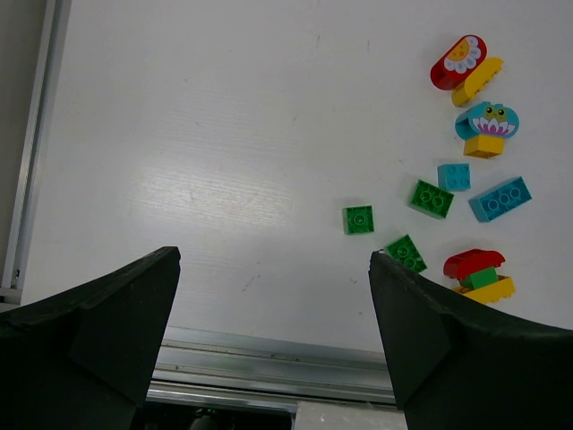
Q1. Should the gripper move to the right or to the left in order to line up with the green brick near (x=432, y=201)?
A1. Right.

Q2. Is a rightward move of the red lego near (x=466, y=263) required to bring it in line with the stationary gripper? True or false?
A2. False.

